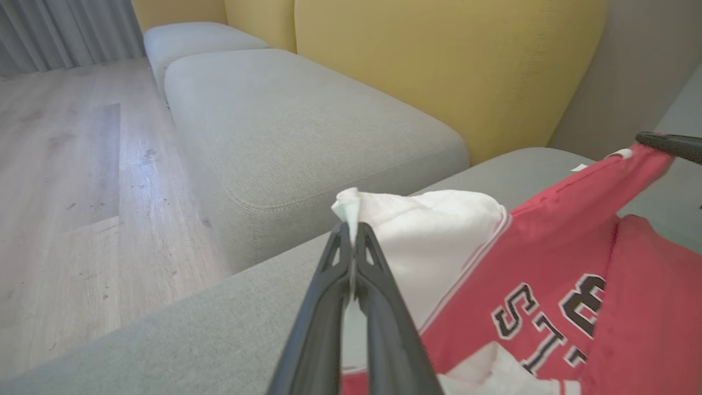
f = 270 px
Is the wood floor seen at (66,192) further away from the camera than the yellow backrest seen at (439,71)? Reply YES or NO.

YES

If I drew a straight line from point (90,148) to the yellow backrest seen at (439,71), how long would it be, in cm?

The distance from point (90,148) to the yellow backrest seen at (439,71) is 149.7cm.

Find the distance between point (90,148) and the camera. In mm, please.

The range from the camera to point (90,148) is 1169mm.

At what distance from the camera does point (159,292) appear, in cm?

The distance from the camera to point (159,292) is 66.3cm.

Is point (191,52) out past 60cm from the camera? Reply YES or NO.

YES

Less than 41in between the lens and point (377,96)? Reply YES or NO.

YES

